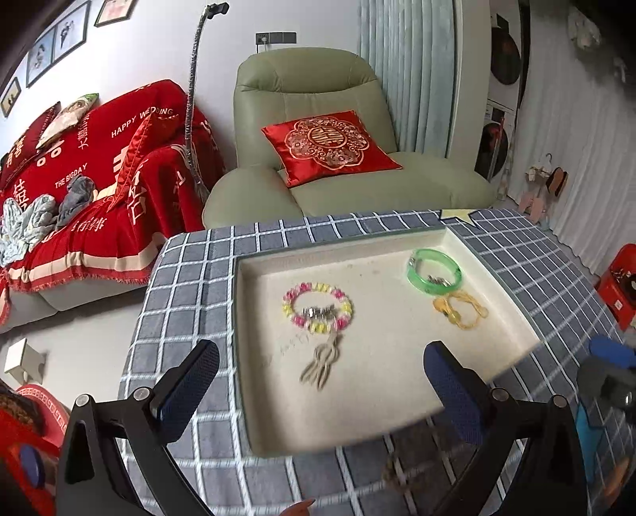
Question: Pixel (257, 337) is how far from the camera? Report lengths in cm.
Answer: ~22.4 centimeters.

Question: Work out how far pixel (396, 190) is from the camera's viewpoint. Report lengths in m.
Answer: ~0.673 meters.

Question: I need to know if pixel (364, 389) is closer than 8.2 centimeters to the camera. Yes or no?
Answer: No.

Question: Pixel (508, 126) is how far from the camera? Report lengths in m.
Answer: ~1.264 meters.

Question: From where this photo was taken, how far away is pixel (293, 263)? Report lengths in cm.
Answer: ~29.0 centimeters.

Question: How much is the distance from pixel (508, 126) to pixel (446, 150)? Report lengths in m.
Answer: ~1.052 meters.

